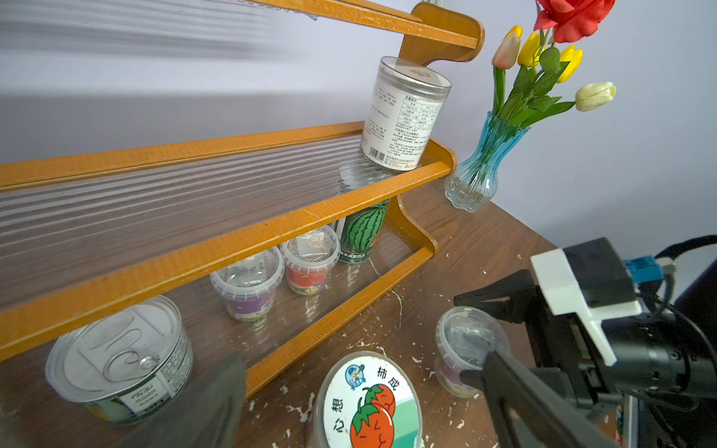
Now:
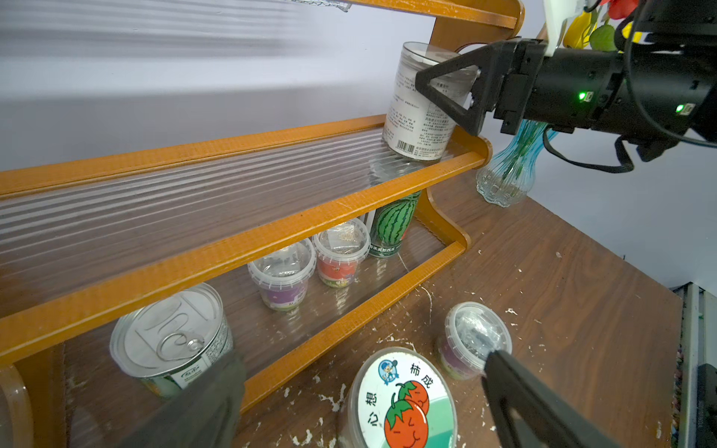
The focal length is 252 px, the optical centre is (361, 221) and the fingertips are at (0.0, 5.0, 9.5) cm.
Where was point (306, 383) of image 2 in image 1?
[273, 395]
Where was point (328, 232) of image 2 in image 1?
[297, 239]
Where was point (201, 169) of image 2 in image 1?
[158, 174]
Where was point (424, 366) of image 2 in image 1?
[391, 368]
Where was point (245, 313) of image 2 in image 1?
[207, 325]
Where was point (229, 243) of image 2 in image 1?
[186, 254]
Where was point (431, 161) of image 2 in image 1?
[400, 171]
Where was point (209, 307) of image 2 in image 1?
[166, 321]
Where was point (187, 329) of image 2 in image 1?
[139, 346]
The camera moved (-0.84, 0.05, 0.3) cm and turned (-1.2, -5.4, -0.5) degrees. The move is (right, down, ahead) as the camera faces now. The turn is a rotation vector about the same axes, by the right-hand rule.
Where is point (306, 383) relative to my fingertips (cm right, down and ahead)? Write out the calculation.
In image 1: (273, 395)
Lens distortion: small
With the camera's turn undone = (273, 395) rotated by (1.2, 5.4, 0.5) degrees = (298, 382)
Disparity in x = 298 - 306 = -8 px, too small to triangulate
Estimated depth ~ 26.3 cm
Right of the camera ~ -5.7 cm
Down from the camera ~ 15.9 cm
From the fingertips = (right, down, depth) - fingertips = (-5.7, 15.9, 26.3) - (0.0, 5.0, 9.5) = (-5.7, 10.9, 16.8) cm
Between the fingers? no
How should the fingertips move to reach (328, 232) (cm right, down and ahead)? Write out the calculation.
In image 1: (297, 239)
Lens distortion: small
With the camera's turn undone = (297, 239) rotated by (1.2, 5.4, 0.5) degrees = (322, 233)
Disparity in x = 322 - 328 = -6 px, too small to triangulate
Estimated depth ~ 30.3 cm
Right of the camera = (x - centre x) * depth / focal length = (328 - 361) * 30.3 / 252 = -4.0 cm
Down from the camera = (y - centre y) * depth / focal length = (232 - 221) * 30.3 / 252 = 1.3 cm
From the fingertips = (right, down, depth) - fingertips = (-4.0, 1.3, 30.3) - (0.0, 5.0, 9.5) = (-4.0, -3.7, 20.8) cm
Between the fingers? no
